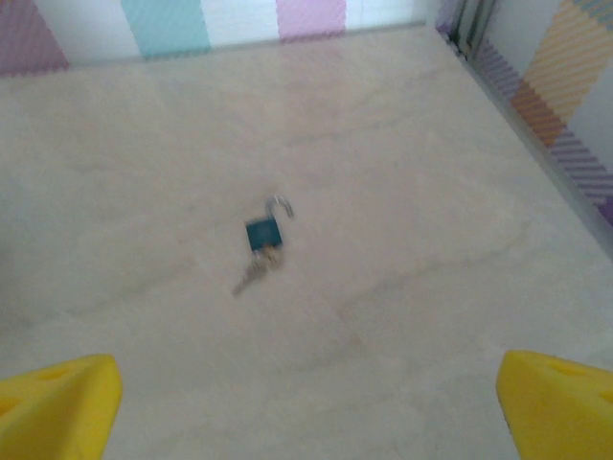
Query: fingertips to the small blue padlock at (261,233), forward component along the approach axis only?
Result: About 19.5 centimetres, forward only.
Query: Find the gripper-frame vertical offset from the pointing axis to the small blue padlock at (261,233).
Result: It's 5.9 centimetres down in the gripper's frame.
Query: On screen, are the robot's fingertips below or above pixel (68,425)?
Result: In the photo, the robot's fingertips are above pixel (68,425).
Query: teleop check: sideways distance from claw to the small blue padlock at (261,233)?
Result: Close to 3.4 centimetres to the left.
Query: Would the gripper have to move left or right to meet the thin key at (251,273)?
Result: That's left.
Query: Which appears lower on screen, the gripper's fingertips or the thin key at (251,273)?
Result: In the frame, the gripper's fingertips appear lower than the thin key at (251,273).
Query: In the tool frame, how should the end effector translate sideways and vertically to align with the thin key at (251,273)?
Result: Move the gripper 4.0 centimetres to the left and 8.1 centimetres down.
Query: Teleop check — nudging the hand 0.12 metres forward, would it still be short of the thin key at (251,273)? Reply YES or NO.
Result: YES
